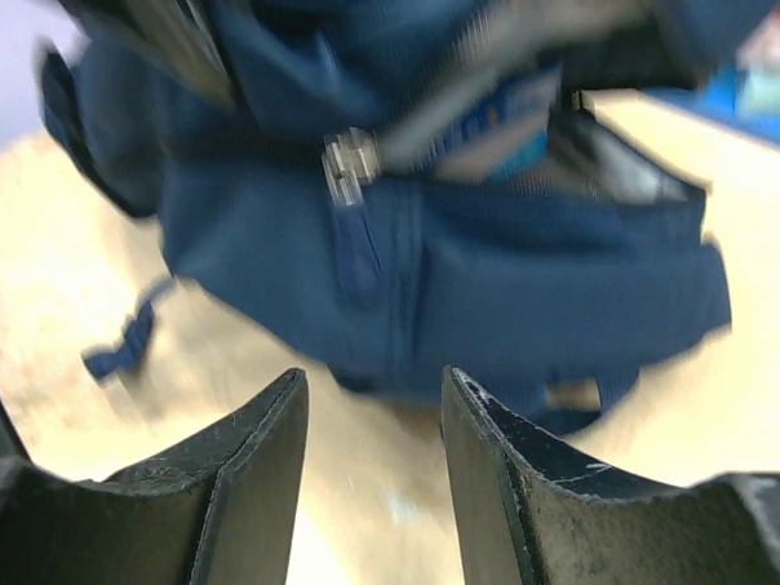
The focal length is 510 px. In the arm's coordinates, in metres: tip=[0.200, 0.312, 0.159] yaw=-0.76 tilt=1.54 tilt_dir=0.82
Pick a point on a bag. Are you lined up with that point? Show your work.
Bag: at (566, 271)
Where the gripper would land if lowered vertically: (417, 524)
Offset right in the image ≈ 0.061 m
Offset up in the image ≈ 0.030 m
Image right, in the arm's axes = (cos(yaw), sin(yaw)) = (cos(-0.76), sin(-0.76)) = (0.725, -0.689)
Image up, in the arm's axes = (-sin(yaw), cos(yaw)) = (0.689, 0.725)
Move = offset right × image right + offset up × image up = 0.061 × (0.725, -0.689) + 0.030 × (0.689, 0.725) = (0.065, -0.020) m
Target = tip + move = (0.200, 0.312) + (0.065, -0.020) = (0.265, 0.292) m
Distance to move = √(0.065² + (-0.020)²) = 0.068 m
Lined up (within 0.02 m)? 0.068 ≥ 0.02, so no
